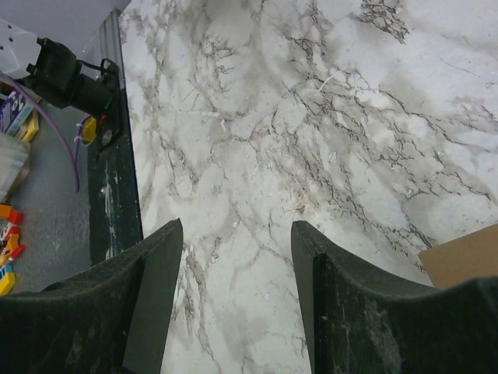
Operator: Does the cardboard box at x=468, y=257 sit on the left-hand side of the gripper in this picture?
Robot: no
